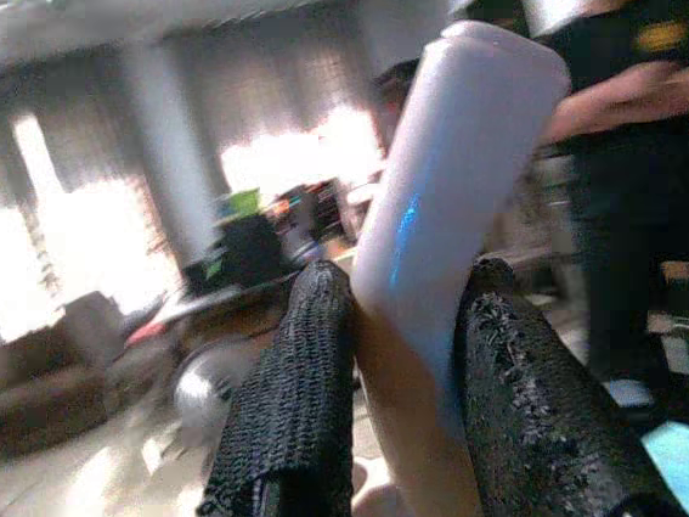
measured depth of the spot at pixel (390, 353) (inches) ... 3
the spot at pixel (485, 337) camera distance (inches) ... 3
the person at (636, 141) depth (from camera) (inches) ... 37
